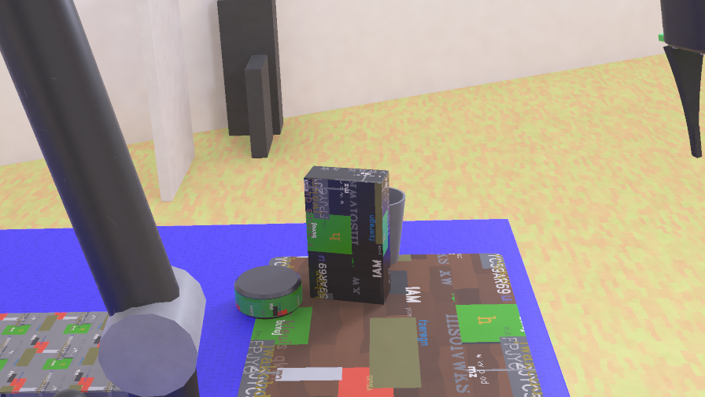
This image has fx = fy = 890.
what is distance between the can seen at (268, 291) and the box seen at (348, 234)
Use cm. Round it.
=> Roughly 12 centimetres in a straight line.
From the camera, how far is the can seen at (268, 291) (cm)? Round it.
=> Its depth is about 109 centimetres.
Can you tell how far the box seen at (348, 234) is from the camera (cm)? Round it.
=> Close to 109 centimetres.
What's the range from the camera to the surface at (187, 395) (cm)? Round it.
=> That's 75 centimetres.
